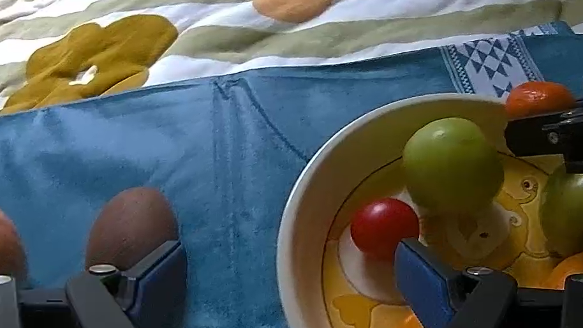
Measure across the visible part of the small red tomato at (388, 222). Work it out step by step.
Real span ≈ 3.1 cm
Endpoints: (359, 248), (408, 205)
Span in the image = √((408 − 359)² + (248 − 205)²) = 65 px
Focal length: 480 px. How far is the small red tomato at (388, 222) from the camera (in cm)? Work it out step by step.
Distance from the camera = focal length × real span ÷ span in the image = 480 × 3.1 ÷ 65 = 22.9 cm
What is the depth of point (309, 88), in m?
0.321
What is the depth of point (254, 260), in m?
0.239
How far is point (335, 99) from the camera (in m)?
0.314
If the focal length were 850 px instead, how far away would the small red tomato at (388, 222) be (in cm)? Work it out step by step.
Distance from the camera = focal length × real span ÷ span in the image = 850 × 3.1 ÷ 65 = 40.5 cm
